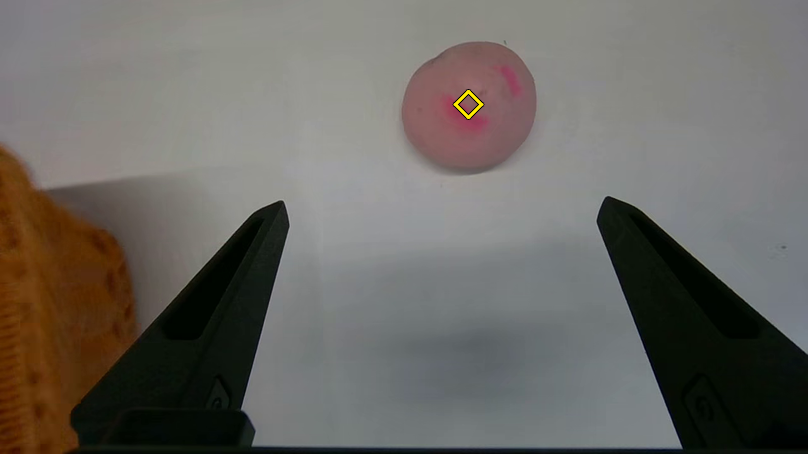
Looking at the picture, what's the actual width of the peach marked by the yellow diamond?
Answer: About 0.069 m.
